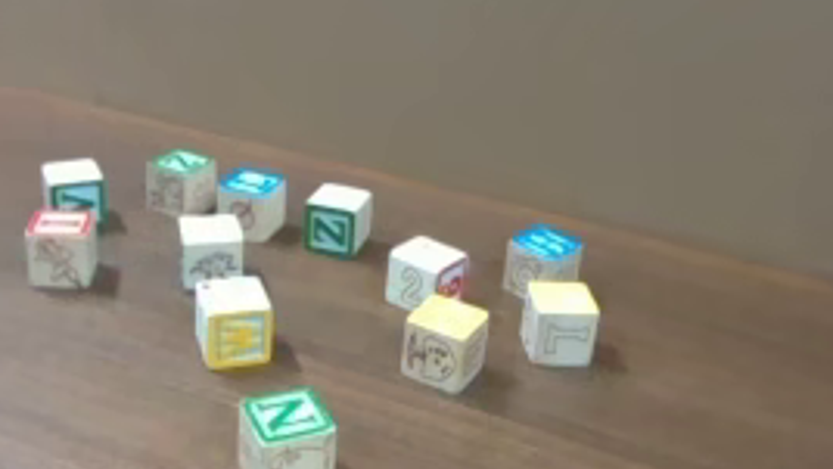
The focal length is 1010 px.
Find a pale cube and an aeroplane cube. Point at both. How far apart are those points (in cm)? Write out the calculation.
Pale cube: at (234, 305), depth ≈ 45.3 cm
Aeroplane cube: at (284, 420), depth ≈ 37.9 cm
Gap across the image ≈ 4.9 cm
Depth gap = 45.3 - 37.9 = 7.4 cm
Total distance = sqrt(gap across the image^2 + depth gap^2) = sqrt(4.9^2 + 7.4^2) = 8.9 cm
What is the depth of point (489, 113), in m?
0.651
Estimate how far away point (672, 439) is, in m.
0.441
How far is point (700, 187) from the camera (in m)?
0.615
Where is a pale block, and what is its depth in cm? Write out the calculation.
Position in the image: (557, 315)
Opposite edges: (561, 284), (561, 364)
Size in pixels = 364 - 284 = 80 px
Real size ≈ 3.9 cm
Depth = focal length * real size / size in pixels = 1010 * 3.9 / 80 = 49.2 cm
